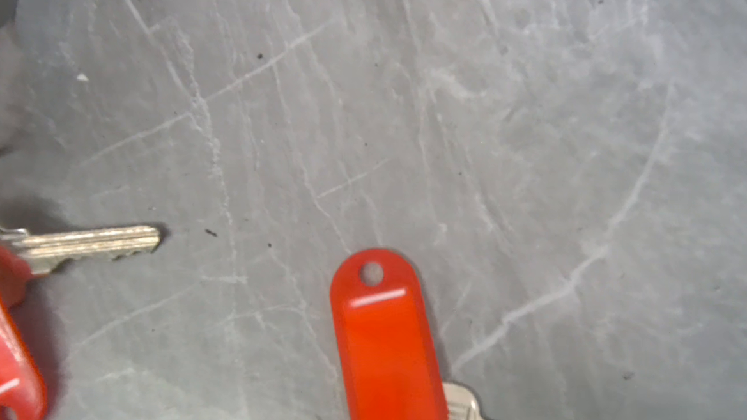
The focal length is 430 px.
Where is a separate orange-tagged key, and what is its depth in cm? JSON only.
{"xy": [390, 364], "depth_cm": 10.0}
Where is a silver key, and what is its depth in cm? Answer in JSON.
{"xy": [45, 250], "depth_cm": 10.5}
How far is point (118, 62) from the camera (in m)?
0.122
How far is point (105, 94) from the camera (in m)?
0.120
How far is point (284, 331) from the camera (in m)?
0.107
